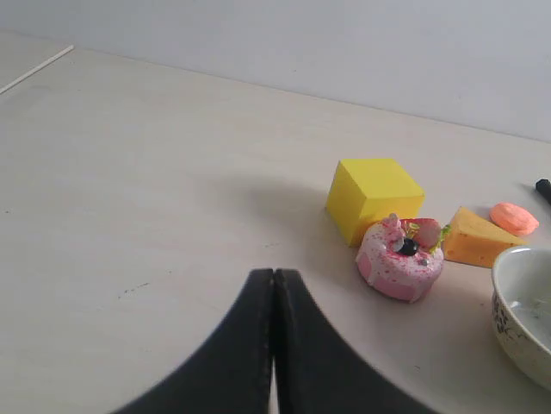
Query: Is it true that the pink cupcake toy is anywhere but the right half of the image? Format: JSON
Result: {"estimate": "no"}
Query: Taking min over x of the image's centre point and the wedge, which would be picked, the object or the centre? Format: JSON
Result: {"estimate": "the centre"}
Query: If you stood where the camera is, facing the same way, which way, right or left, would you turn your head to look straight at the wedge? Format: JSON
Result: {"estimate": "right"}
